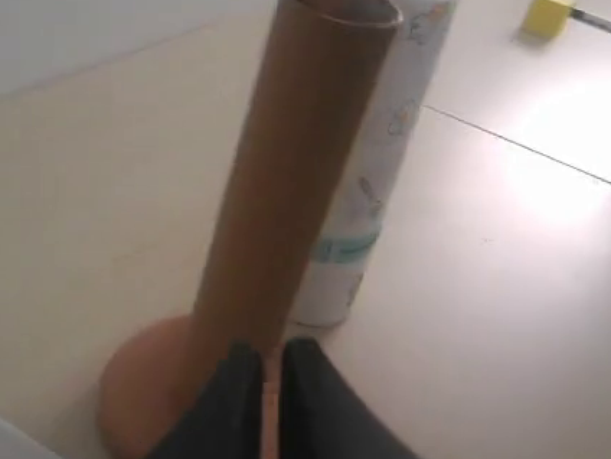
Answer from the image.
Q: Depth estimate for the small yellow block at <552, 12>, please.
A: The depth is 1206 millimeters.
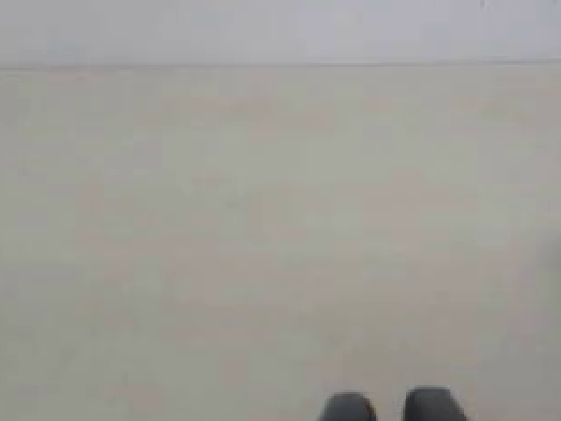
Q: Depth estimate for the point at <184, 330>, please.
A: The depth is 417 millimeters.
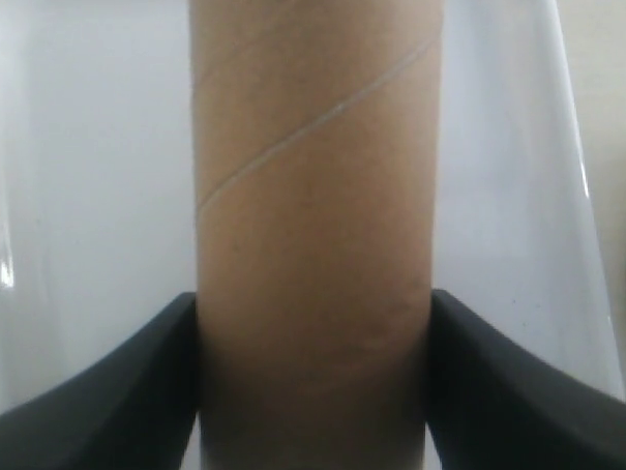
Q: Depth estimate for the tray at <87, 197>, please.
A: The depth is 158 millimeters.
